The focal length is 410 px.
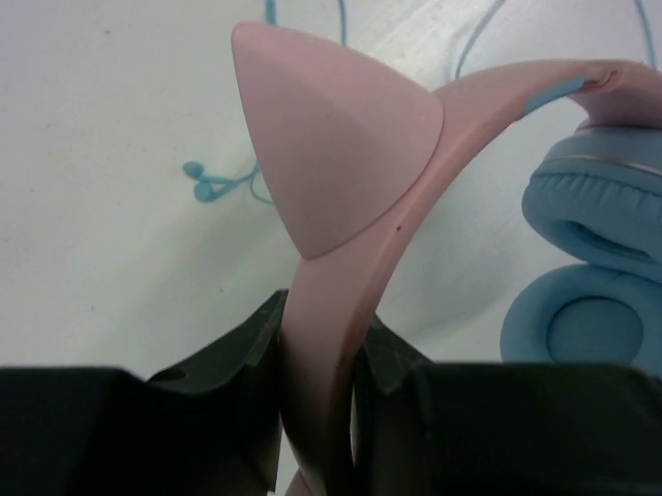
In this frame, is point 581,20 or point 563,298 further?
point 581,20

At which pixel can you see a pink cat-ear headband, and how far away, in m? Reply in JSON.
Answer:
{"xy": [331, 155], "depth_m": 0.083}

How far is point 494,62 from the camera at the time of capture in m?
0.304

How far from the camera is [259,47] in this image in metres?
0.085

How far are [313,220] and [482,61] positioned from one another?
11.08 inches

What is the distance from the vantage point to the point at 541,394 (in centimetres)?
3.2

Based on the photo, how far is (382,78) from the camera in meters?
0.084

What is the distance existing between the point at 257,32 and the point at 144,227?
11.84 inches

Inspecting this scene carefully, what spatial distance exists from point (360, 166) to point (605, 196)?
0.105 m

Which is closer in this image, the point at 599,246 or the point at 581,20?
the point at 599,246

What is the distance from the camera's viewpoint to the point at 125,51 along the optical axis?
0.305 m

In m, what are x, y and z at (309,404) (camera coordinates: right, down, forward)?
(-0.006, 0.036, 0.097)

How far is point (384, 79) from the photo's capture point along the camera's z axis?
0.275 feet

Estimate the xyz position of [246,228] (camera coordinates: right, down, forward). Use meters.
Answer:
(-0.075, -0.021, 0.347)

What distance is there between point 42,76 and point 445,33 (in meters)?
0.311

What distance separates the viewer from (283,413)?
0.110 metres

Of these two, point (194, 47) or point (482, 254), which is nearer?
point (194, 47)

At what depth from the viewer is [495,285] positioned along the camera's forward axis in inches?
14.14
